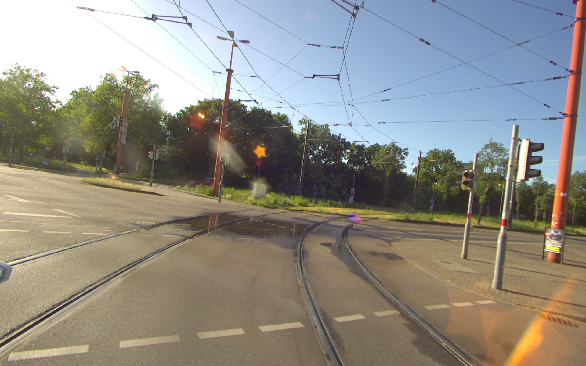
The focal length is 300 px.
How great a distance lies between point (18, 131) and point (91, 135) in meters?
10.4

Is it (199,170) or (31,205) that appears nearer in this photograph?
(31,205)

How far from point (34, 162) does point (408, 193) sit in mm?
68580

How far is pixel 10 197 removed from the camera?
10246 mm

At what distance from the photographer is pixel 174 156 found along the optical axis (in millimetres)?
45343

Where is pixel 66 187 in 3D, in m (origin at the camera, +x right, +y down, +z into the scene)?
(-12.16, -0.21, 16.08)

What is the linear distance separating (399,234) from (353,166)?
4289 cm

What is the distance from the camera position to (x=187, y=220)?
36.4 feet

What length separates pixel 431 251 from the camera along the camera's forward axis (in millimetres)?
11249

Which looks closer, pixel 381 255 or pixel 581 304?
pixel 581 304

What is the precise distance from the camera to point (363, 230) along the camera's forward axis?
1511 cm

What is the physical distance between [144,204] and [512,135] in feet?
44.9

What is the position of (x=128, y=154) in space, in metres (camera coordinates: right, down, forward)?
(-31.12, -6.61, 56.54)

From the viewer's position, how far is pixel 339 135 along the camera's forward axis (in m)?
58.3

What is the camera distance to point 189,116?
4318cm

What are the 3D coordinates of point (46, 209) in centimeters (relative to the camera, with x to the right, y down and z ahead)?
(-750, 52, 912)

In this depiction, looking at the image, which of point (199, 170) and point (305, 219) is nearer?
point (305, 219)

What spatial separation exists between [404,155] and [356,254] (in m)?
33.7

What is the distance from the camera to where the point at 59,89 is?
1880 inches

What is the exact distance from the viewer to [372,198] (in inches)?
2331

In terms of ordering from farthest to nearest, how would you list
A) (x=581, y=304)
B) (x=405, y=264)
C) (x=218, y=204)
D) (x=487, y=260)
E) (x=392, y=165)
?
(x=392, y=165) > (x=218, y=204) > (x=487, y=260) > (x=405, y=264) > (x=581, y=304)

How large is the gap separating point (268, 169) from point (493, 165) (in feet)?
100

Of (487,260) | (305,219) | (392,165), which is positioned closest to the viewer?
(487,260)
